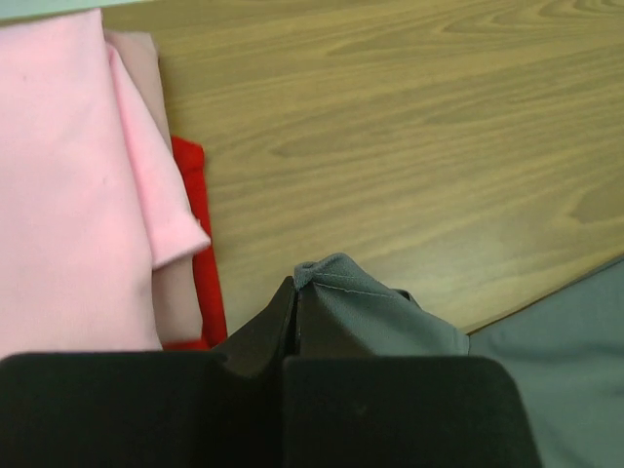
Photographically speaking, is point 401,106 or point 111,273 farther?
point 401,106

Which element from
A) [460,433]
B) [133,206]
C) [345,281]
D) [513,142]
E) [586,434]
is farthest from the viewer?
[513,142]

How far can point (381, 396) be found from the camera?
31 mm

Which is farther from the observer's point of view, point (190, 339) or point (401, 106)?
point (401, 106)

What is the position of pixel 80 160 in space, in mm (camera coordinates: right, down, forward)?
(-115, -38, 185)

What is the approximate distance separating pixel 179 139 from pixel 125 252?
103 millimetres

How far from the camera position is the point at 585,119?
298 millimetres

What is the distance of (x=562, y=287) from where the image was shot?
0.26 metres

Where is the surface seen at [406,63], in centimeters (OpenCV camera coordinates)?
(7.0, -13.4, 29.1)

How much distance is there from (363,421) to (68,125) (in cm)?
22.0

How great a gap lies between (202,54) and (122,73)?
73mm

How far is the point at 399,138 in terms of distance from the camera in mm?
274

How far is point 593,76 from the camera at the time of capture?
0.31 meters

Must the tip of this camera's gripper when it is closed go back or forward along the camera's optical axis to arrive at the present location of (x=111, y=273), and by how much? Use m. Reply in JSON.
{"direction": "forward", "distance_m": 0.020}

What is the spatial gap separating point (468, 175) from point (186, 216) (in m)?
0.20

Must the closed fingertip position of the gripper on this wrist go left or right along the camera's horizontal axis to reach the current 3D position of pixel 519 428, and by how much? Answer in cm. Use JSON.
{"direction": "right", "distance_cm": 2.2}

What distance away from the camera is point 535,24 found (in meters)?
0.32

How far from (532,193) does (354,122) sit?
140mm

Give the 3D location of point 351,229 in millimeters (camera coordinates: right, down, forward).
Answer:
(24, -6, 254)

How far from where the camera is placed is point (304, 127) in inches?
10.56

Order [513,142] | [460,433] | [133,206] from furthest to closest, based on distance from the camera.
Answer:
[513,142] → [133,206] → [460,433]

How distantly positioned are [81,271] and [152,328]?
0.04m

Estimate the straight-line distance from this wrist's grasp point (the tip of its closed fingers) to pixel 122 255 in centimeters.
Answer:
8.5

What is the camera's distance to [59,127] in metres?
0.19

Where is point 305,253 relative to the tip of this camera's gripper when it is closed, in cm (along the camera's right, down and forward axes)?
(0.1, -1.0, 9.7)

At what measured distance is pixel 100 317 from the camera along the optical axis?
0.537 feet

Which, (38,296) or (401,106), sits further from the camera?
(401,106)
